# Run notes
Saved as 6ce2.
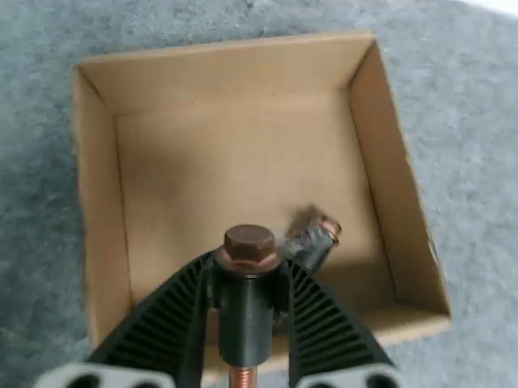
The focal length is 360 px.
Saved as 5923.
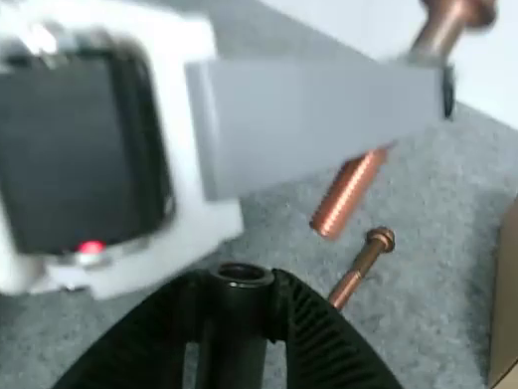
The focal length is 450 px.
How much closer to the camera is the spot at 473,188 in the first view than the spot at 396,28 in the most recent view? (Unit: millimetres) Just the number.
272

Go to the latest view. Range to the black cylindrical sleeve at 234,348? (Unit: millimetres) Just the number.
115

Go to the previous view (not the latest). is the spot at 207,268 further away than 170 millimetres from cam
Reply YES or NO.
NO

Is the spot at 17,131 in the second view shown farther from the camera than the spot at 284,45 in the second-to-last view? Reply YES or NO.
NO

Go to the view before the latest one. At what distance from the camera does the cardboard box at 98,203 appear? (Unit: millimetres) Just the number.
180

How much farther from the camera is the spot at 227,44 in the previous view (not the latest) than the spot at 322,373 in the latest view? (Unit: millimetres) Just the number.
101

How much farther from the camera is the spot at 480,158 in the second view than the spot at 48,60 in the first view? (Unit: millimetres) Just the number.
174

